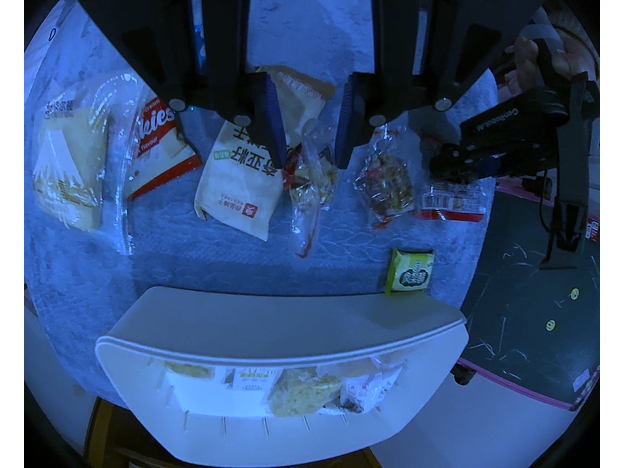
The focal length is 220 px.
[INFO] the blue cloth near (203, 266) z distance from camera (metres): 0.159
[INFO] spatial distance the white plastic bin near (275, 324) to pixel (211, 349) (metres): 0.051
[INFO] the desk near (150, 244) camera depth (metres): 0.142
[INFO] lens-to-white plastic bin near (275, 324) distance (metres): 0.136
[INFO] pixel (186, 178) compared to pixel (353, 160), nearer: pixel (186, 178)
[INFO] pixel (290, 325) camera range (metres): 0.138
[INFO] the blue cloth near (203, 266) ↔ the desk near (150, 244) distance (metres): 0.050
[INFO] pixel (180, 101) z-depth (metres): 0.061
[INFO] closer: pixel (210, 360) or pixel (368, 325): pixel (210, 360)
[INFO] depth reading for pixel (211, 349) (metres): 0.096
